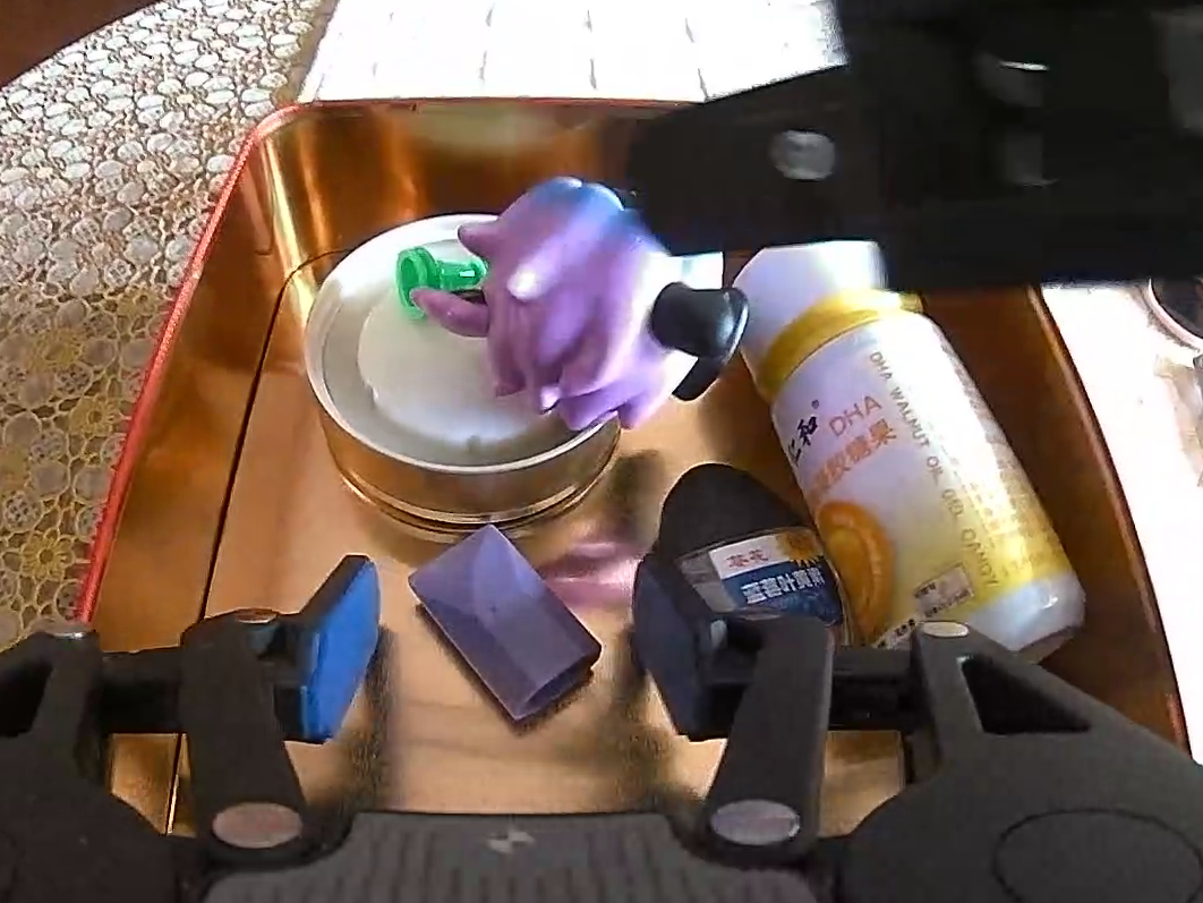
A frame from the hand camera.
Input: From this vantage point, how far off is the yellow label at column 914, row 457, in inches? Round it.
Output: 6 in
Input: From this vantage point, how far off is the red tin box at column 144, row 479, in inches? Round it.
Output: 6 in
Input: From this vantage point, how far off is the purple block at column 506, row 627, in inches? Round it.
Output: 6 in
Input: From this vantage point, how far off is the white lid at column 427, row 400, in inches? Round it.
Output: 7 in
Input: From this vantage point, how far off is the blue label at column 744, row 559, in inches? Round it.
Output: 6 in
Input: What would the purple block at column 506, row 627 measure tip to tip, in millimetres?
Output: 38 mm
